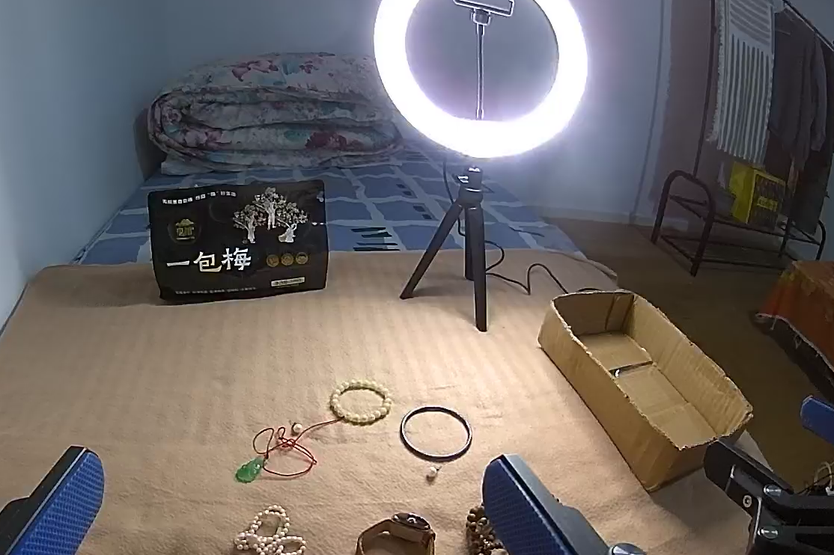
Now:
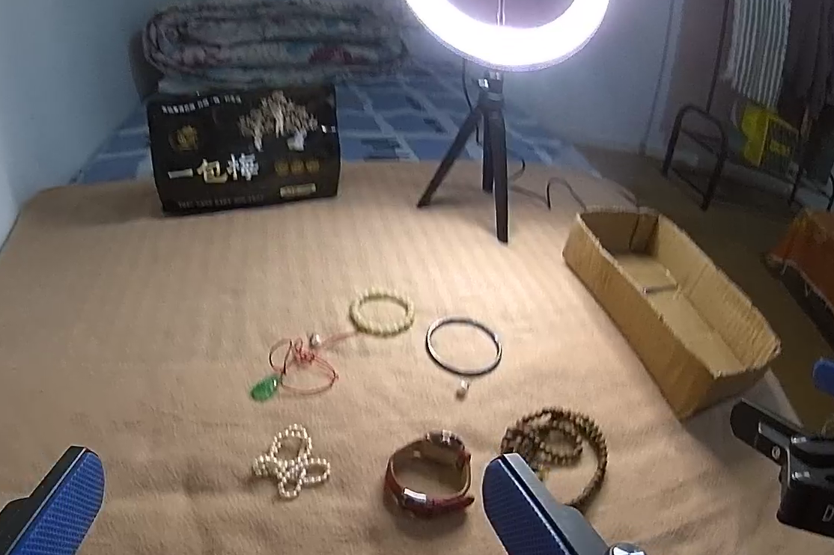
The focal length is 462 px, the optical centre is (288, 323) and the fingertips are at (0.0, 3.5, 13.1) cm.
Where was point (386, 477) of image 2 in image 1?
[356, 554]
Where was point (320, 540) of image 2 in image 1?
out of view
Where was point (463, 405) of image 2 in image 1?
[431, 488]
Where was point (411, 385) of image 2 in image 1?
[384, 470]
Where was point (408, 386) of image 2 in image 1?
[381, 471]
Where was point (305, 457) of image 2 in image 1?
[283, 534]
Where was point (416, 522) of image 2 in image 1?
out of view
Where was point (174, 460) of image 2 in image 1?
[163, 532]
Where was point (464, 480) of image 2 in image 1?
out of view
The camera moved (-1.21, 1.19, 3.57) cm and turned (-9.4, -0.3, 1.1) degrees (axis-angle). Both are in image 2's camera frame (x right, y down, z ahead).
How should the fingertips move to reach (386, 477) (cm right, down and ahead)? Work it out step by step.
Match in image 1: (356, 554)
Lens distortion: significant, but it mostly cancels in the depth
With the camera's turn undone = (356, 554) rotated by (9.4, 0.3, -1.1) degrees = (358, 465)
Disparity in x = 358 − 386 = -28 px
Pixels from centre = 358 − 288 = 70 px
Depth = (focal length × move right − pixels from centre × move ahead) / disparity = (462 × (-1.21) − 70 × 3.57) / (-28) = (-559.02 − 249.9) / (-28) = -808.92 / (-28) = 28.9 cm
Right of the camera ≈ 6.5 cm
Down from the camera ≈ 10.3 cm
Offset = (right, down, depth) − fingertips = (6.5, 10.3, 28.9) − (0.0, 3.5, 13.1) = (6.5, 6.8, 15.8) cm
Between the fingers? no
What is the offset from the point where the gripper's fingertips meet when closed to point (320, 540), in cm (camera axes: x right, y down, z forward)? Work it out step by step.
Match in image 1: out of view, so can't triangulate
Depth by eye ≈ 26.8 cm
Right of the camera ≈ 2.1 cm
Down from the camera ≈ 13.7 cm
Offset = (right, down, depth) − fingertips = (2.1, 13.7, 26.8) − (0.0, 3.5, 13.1) = (2.1, 10.2, 13.7) cm
Between the fingers? no
